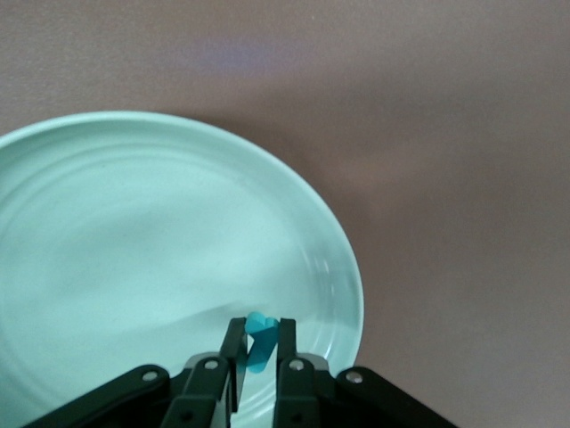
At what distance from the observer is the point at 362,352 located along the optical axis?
0.208 meters

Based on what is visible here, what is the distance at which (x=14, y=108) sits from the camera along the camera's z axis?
0.466ft

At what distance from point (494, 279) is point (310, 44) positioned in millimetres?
169

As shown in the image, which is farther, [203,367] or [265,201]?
[265,201]

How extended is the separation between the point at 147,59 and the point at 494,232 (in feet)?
0.648

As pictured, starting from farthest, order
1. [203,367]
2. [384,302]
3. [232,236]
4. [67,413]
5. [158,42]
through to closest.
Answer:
[384,302] → [232,236] → [158,42] → [203,367] → [67,413]

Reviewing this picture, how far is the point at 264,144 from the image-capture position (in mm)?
161

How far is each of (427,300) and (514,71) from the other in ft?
0.421

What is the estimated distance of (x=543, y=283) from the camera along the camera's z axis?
0.689 feet

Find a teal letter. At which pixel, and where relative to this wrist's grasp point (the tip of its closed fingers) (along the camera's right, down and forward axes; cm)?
(259,343), offset (-0.1, -0.5, -1.7)

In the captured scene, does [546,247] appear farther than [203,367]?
Yes

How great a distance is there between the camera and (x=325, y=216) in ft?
0.503

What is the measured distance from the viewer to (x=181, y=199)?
159 millimetres

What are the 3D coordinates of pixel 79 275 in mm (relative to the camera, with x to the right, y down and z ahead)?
(-99, 29, 164)

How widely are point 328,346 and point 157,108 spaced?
143 mm

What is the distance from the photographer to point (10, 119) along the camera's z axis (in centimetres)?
14.3

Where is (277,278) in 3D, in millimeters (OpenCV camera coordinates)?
(-5, 32, 177)

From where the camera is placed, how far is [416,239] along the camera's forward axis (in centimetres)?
18.8
